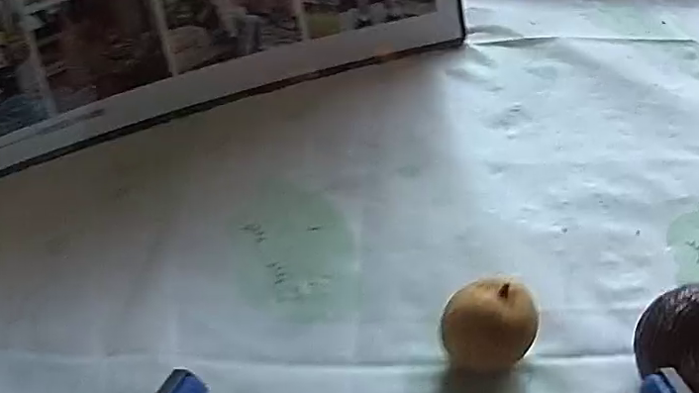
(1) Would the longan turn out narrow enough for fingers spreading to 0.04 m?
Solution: yes
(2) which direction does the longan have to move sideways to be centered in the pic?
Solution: left
